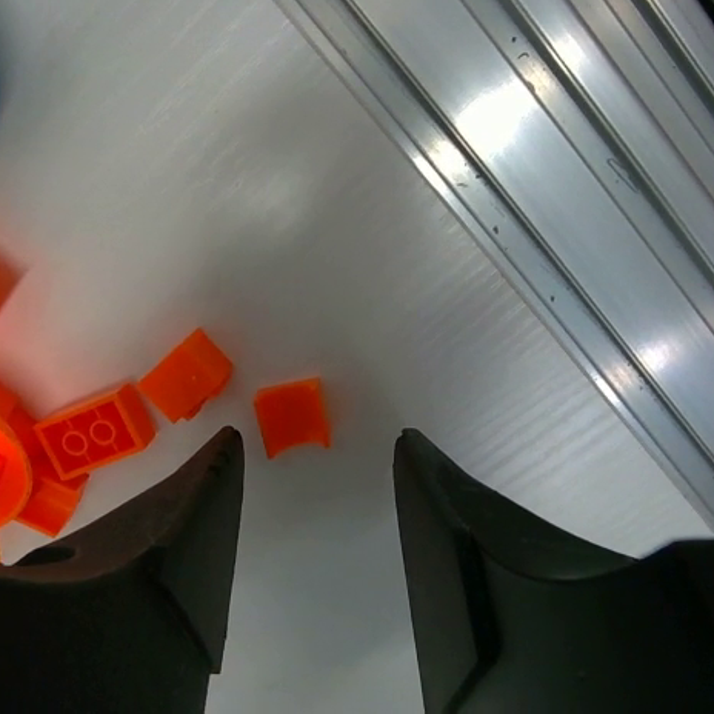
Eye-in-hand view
To set a cup down right next to the small orange brick at x=108, y=428, which side of the image should it go on, right or left? -> Left.
In Hebrew reading order, which of the small orange brick at x=108, y=428 or the small orange cube at x=293, y=420 would be read first? -> The small orange cube.
